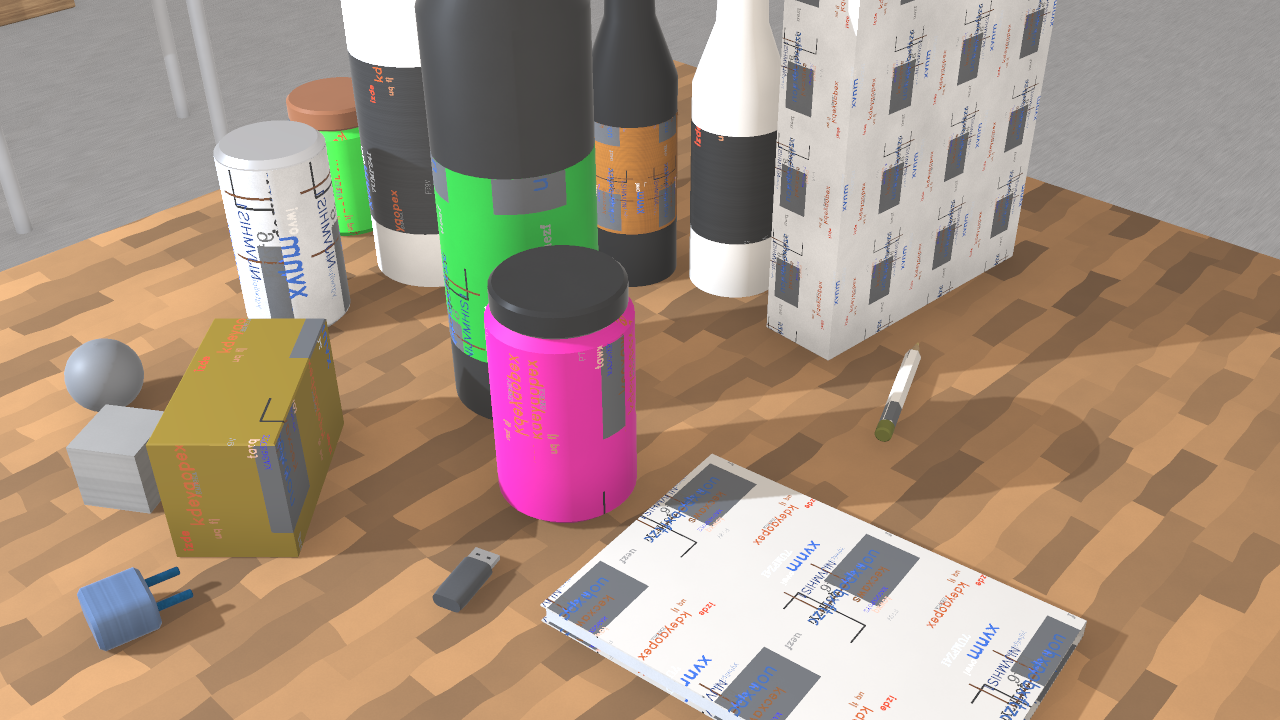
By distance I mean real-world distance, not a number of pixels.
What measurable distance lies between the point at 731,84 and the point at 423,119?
0.192m

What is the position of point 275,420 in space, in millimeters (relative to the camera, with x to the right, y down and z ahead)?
(-177, 29, 625)

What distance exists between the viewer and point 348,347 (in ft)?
2.655

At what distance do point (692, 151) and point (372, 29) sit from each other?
21.0 cm

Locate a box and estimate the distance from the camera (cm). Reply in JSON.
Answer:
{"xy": [248, 439], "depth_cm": 61.2}

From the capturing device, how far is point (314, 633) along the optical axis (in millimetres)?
606

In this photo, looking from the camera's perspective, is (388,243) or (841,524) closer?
(841,524)

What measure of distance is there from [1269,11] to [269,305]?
10.475ft

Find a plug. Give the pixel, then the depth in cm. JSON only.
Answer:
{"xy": [465, 580], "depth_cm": 62.3}

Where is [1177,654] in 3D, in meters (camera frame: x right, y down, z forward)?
(0.246, 0.135, 0.591)

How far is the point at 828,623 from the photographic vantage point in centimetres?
59.4

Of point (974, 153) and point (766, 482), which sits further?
point (974, 153)

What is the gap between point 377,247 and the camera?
0.880 meters

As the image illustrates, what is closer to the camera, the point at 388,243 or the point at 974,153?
the point at 974,153

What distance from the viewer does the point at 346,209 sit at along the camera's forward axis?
2.995 ft

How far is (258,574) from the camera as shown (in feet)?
2.100

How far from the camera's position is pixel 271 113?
2794 mm

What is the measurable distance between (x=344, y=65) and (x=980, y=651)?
2716 millimetres

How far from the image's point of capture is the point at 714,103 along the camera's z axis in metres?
0.784
